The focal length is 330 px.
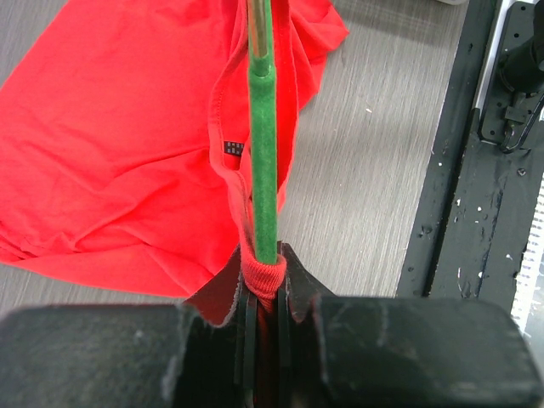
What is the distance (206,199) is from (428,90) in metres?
0.341

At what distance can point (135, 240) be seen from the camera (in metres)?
0.443

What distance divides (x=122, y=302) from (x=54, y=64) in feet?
1.165

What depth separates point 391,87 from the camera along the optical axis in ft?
1.513

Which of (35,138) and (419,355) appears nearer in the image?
(419,355)

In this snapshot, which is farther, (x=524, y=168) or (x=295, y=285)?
(x=524, y=168)

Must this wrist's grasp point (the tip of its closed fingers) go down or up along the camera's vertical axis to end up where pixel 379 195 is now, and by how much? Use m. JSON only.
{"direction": "up", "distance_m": 0.032}

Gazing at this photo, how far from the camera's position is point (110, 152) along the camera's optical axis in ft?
1.509

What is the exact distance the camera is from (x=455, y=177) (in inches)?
17.81

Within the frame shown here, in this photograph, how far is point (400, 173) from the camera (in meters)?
0.452

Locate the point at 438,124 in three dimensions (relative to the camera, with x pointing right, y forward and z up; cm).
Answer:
(22.8, 45.7, 11.2)

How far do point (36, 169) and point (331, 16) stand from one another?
0.462m

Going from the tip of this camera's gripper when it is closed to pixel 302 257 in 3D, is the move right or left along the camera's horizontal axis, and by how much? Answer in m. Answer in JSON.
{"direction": "right", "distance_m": 0.043}

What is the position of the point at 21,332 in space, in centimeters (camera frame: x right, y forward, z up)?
(-2.4, 3.2, -1.2)

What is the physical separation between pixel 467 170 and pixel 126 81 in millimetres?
489

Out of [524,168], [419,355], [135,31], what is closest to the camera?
[419,355]

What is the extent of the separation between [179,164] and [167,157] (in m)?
0.025

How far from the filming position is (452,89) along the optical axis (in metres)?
0.462

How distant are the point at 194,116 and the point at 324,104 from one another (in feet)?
0.594

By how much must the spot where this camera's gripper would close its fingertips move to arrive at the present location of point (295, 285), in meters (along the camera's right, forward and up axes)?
(0.010, -0.058, -0.003)

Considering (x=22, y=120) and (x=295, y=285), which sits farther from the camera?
(x=22, y=120)

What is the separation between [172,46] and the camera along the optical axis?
47.0 centimetres

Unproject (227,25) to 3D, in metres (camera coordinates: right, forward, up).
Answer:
(-0.064, 0.466, 0.254)

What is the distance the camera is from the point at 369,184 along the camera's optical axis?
45.2 cm

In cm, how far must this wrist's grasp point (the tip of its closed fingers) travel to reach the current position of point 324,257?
31.0

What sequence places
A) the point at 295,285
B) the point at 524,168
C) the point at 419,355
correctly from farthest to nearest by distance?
1. the point at 524,168
2. the point at 295,285
3. the point at 419,355

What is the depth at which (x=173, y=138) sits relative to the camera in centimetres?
46.0
